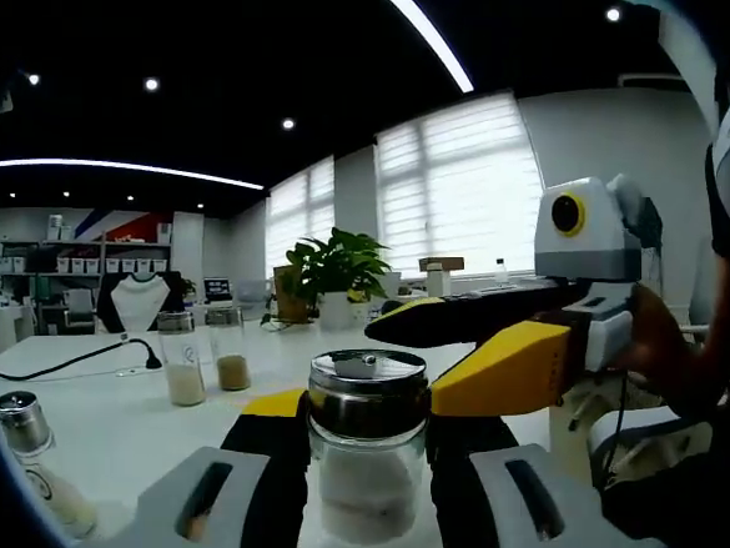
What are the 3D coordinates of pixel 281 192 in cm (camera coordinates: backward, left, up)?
(-400.4, 137.2, 132.6)

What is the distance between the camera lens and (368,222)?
2.852m

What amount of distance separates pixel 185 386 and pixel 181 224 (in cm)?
527.6

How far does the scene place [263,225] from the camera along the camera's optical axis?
14.079ft

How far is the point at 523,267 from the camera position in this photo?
1912 millimetres

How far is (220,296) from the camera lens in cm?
291.4

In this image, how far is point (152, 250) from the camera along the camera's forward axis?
143.02 inches

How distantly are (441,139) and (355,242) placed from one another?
205.6cm

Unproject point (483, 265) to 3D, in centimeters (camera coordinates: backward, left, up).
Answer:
(-213.6, -103.8, 7.8)

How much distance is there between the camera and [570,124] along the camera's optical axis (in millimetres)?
1452

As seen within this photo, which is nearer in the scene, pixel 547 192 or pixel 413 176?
pixel 547 192

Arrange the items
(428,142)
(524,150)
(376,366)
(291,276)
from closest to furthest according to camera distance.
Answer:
(376,366), (291,276), (524,150), (428,142)

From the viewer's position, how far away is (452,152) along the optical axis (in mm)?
2281

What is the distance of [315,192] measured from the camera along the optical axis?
3467 millimetres

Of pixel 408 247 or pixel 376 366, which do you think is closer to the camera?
pixel 376 366

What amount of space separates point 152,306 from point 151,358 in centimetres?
70.9

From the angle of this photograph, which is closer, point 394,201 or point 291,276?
point 291,276

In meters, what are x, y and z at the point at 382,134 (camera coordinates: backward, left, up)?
(-2.771, -0.199, 1.643)

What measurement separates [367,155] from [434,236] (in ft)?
4.262

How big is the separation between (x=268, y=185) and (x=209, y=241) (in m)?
1.805

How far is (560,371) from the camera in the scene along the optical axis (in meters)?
0.059

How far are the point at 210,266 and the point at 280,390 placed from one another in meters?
5.201

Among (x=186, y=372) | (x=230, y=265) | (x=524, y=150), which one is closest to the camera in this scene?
(x=186, y=372)
